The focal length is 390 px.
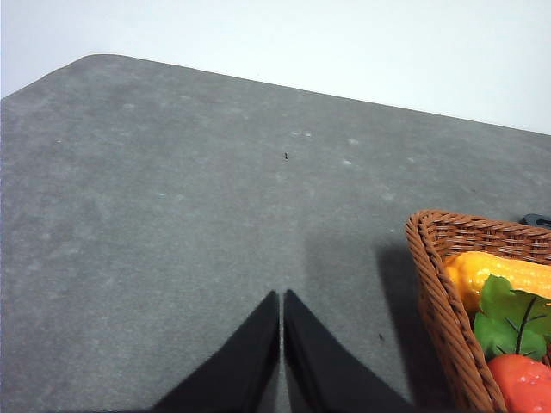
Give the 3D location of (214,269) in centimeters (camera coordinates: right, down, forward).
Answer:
(-5.5, 4.9, 30.1)

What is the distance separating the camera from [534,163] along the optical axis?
625 mm

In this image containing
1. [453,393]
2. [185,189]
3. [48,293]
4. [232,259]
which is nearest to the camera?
[453,393]

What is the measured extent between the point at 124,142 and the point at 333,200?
0.24m

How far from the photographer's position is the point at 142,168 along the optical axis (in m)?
0.40

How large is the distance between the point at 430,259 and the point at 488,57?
0.59 meters

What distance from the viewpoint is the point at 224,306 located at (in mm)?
273

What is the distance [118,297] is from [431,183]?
38.7 centimetres

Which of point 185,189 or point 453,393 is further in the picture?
point 185,189

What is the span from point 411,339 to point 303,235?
0.13 metres

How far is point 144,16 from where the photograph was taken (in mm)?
665

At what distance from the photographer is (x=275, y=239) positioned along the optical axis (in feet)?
1.13

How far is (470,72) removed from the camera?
709mm

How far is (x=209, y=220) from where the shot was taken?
351 mm

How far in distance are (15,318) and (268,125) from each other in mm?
397

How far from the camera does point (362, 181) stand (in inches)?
18.46

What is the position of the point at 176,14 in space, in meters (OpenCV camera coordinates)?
(-0.186, -0.323, 0.661)

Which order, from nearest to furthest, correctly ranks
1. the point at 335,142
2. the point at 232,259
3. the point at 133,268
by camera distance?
the point at 133,268 → the point at 232,259 → the point at 335,142

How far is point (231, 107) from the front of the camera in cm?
59.5

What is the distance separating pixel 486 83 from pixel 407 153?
0.942 feet

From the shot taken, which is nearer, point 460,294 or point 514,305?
point 514,305

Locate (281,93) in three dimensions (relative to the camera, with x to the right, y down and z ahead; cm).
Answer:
(-1.0, -20.1, 69.7)

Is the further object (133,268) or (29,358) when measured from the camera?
(133,268)
